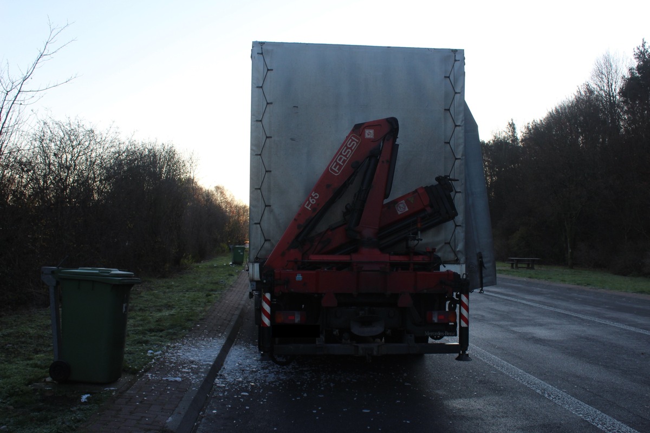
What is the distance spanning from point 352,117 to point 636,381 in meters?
4.54

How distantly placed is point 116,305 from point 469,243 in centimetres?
409

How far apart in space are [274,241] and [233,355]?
2242 mm

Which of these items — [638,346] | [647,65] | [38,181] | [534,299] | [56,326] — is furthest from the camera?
[647,65]

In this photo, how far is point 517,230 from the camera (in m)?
42.5

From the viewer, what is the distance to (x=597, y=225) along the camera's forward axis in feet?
113

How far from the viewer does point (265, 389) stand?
623 centimetres

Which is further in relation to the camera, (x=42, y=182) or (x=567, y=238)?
(x=567, y=238)

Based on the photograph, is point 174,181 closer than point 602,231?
Yes

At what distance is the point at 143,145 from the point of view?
20328 mm

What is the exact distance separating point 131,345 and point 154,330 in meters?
1.38

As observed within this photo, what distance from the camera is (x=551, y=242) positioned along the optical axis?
3894 centimetres

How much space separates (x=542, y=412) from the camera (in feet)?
17.5

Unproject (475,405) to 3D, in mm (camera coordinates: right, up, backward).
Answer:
(1495, -1883, -5559)

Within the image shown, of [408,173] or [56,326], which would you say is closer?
[56,326]

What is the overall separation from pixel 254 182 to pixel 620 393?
4.66 metres

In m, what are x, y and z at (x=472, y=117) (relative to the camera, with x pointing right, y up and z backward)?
(1.86, 1.24, -7.03)

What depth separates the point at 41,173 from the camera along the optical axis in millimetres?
11023

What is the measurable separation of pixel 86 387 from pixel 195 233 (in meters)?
26.1

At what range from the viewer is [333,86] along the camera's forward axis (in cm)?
693

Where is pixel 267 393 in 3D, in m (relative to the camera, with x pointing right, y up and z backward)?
(-0.62, -1.92, -6.05)

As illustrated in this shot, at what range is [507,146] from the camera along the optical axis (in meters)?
51.7

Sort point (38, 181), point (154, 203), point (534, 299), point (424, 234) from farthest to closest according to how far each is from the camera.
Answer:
point (154, 203) > point (534, 299) > point (38, 181) > point (424, 234)
